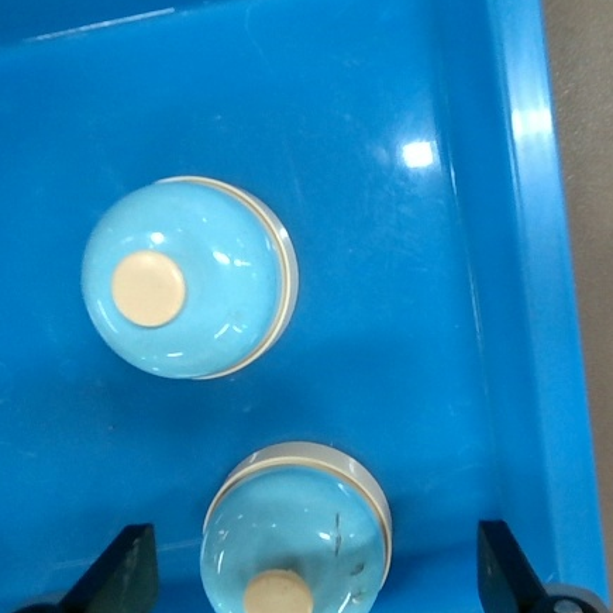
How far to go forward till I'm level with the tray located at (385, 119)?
Looks like 2.3 centimeters.

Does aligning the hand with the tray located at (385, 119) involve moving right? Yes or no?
Yes

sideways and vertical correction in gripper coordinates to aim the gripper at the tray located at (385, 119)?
Go 2.1 centimeters to the right and 12.6 centimeters up.

